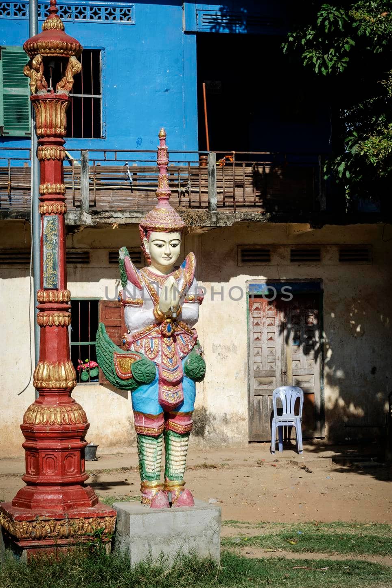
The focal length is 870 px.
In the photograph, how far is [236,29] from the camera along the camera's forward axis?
15.1 metres

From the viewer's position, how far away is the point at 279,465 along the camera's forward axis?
44.2 ft

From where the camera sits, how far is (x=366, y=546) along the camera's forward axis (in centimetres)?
810

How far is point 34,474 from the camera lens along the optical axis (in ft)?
22.7

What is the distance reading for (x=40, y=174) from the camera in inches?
286

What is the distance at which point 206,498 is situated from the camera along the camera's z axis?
1108 centimetres

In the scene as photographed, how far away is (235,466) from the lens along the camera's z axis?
1346 centimetres

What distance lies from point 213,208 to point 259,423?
3.87 metres

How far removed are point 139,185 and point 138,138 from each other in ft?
3.31

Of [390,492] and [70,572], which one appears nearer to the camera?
[70,572]

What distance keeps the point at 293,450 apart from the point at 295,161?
17.0ft

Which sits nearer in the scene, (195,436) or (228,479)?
(228,479)

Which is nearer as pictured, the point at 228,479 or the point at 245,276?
the point at 228,479

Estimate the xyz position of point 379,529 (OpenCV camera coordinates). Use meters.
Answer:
(1.93, 2.47, 9.17)

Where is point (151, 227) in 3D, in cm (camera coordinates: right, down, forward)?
(-37, -56, 728)

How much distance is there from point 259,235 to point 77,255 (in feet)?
10.4

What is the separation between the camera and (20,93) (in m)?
14.4

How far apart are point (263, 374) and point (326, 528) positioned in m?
6.06

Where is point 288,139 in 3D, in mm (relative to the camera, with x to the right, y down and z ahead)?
(1772, -2945, 16645)

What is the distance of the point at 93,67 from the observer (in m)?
14.9

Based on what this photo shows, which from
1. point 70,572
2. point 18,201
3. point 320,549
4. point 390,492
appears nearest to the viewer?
point 70,572

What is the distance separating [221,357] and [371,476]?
355 centimetres

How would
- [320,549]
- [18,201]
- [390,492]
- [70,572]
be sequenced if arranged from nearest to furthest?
[70,572] < [320,549] < [390,492] < [18,201]
